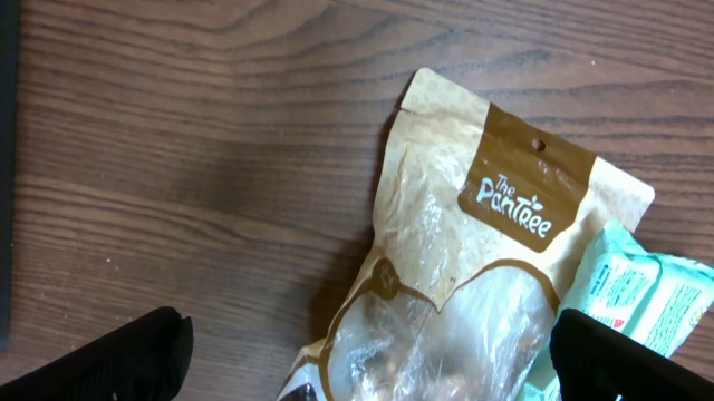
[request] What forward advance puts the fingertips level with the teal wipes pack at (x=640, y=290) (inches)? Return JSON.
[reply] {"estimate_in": 2.8}
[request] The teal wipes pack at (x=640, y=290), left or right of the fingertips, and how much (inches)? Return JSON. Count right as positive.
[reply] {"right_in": 5.6}
